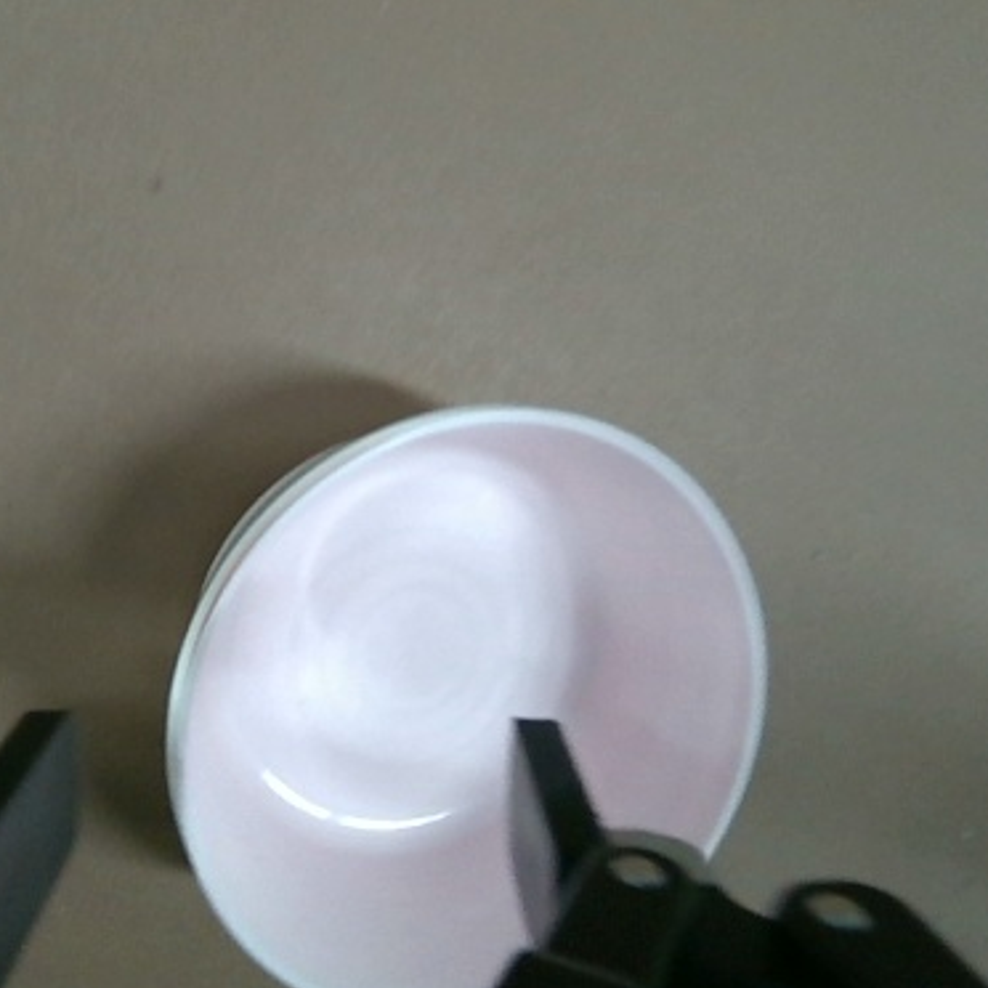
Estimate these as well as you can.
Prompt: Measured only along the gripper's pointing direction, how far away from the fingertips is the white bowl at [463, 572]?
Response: Something like 6.2 centimetres.

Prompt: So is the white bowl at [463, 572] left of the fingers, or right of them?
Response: Right, no doubt.

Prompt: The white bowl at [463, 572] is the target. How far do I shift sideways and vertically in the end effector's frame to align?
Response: It's 3.3 centimetres to the right and 2.2 centimetres up.

